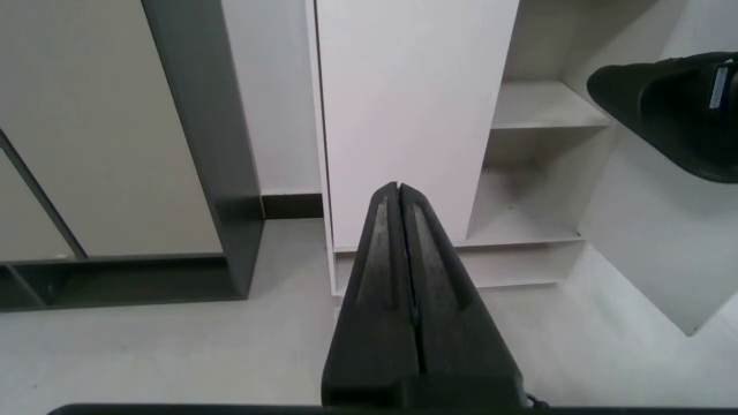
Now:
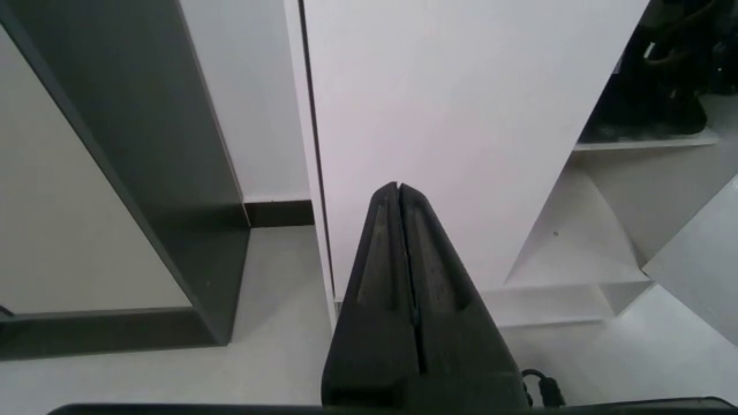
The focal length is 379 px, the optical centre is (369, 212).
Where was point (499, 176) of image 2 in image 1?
[448, 138]
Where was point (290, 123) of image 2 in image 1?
[301, 127]
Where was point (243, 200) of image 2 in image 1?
[261, 193]
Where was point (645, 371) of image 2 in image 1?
[590, 320]
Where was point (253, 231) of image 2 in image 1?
[266, 222]
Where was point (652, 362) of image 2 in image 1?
[596, 314]
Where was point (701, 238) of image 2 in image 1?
[608, 194]
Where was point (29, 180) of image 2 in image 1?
[132, 133]
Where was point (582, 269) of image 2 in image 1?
[530, 231]
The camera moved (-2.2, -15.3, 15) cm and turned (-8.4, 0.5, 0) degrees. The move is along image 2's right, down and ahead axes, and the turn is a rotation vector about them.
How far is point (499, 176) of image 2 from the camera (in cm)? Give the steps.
Same point in image 1: (448, 138)
Lens distortion: small
Corrected for the turn = (448, 138) rotated by (8.4, -0.5, 0) degrees = (448, 78)
Disparity in y = 78 - 176 = -98 px
Pixels from centre = 78 - 212 = -134 px
Depth = (focal length · move down - pixels from centre · move ahead) / disparity = (379 · (-15.3) - (-134) · 15) / (-98) = (-5798.7 - (-2010)) / (-98) = -3788.7 / (-98) = 38.7 cm
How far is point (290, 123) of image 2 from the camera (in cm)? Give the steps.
Same point in image 1: (301, 127)
Lens distortion: small
Corrected for the turn = (301, 127) rotated by (8.4, -0.5, 0) degrees = (294, 66)
Disparity in y = 66 - 123 = -57 px
Pixels from centre = 66 - 212 = -146 px
Depth = (focal length · move down - pixels from centre · move ahead) / disparity = (379 · (-15.3) - (-146) · 15) / (-57) = (-5798.7 - (-2190)) / (-57) = -3608.7 / (-57) = 63.3 cm
